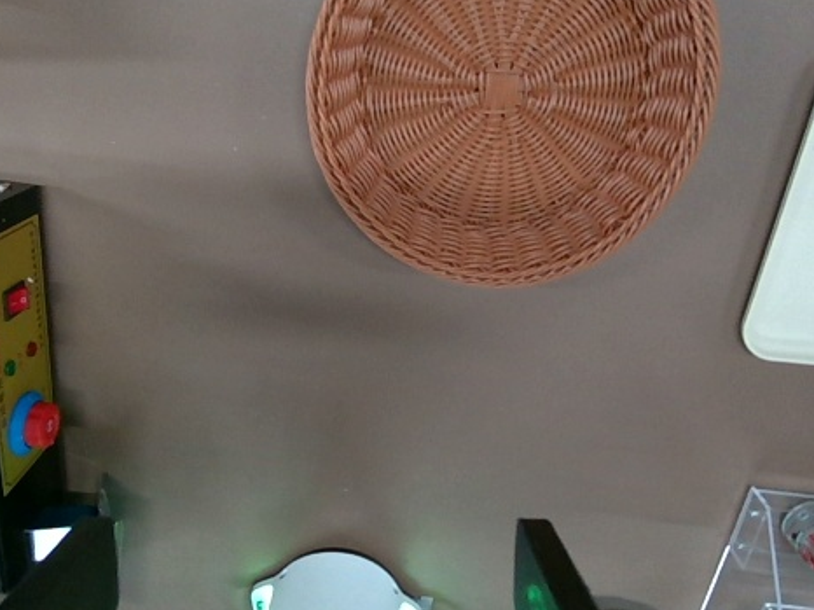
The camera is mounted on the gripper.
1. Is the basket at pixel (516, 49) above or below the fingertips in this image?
Above.
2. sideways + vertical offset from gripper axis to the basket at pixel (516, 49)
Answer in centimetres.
Right: 12.3 cm, up: 18.9 cm.
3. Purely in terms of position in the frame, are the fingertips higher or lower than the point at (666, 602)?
Higher.
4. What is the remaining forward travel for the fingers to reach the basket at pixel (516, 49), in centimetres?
38.2 cm.
